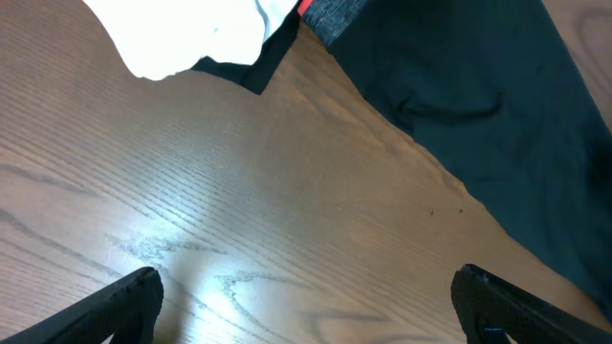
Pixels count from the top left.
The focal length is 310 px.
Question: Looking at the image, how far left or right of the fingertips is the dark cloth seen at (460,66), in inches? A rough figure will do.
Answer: 7 in to the right.

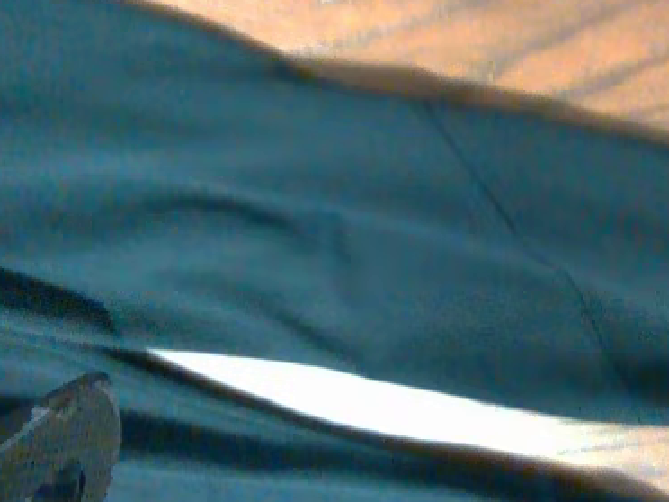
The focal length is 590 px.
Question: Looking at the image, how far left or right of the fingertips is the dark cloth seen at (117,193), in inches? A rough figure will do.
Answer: 5 in to the left.

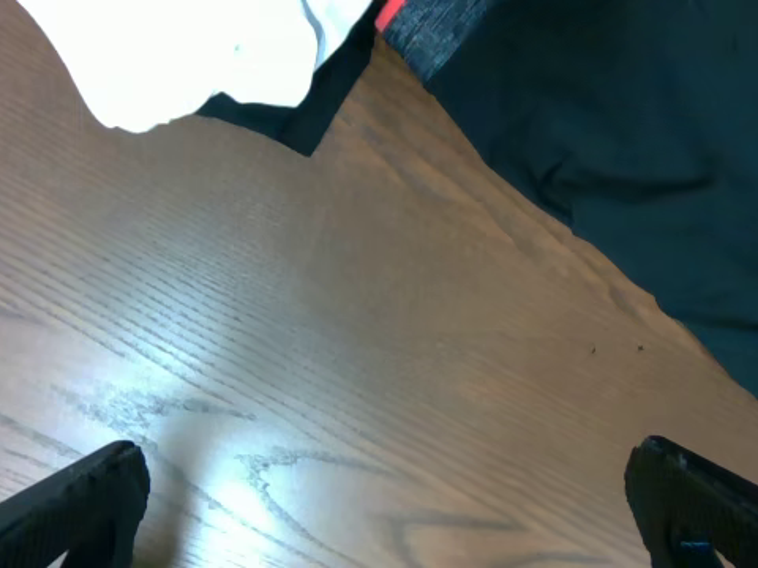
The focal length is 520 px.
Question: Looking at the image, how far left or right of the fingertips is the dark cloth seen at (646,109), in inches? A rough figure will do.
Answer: 6 in to the right.

